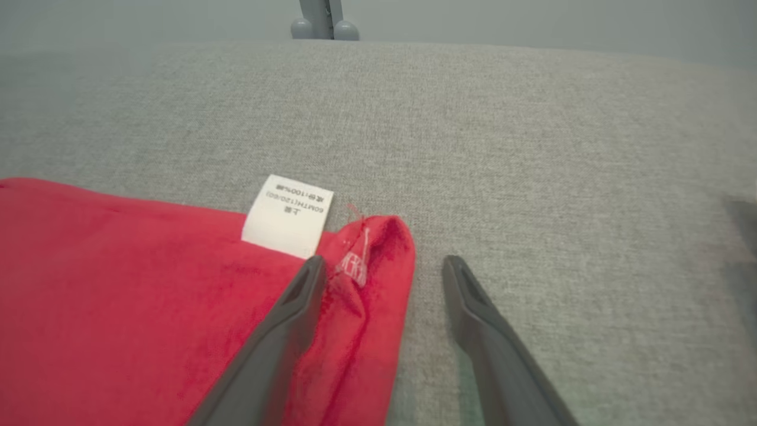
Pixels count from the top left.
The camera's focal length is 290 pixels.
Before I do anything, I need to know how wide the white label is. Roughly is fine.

3 cm

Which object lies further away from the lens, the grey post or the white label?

The grey post

